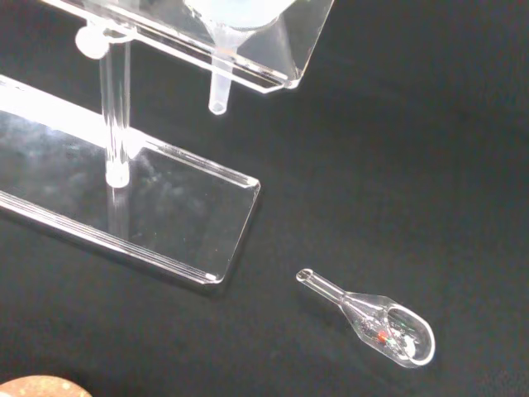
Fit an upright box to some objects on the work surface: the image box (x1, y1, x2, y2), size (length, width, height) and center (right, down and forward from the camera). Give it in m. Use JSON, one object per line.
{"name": "clear glass scoop", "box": [297, 269, 435, 368], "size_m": [0.105, 0.031, 0.019], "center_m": [0.071, 0.083, 0.356]}

